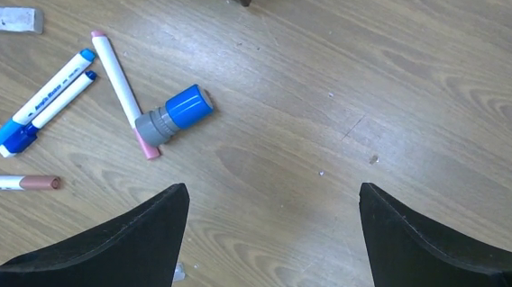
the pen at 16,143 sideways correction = Left: 235 mm.
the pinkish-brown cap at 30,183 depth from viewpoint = 316 mm.
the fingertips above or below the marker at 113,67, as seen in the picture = Below.
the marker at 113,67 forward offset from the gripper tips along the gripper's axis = 172 mm.
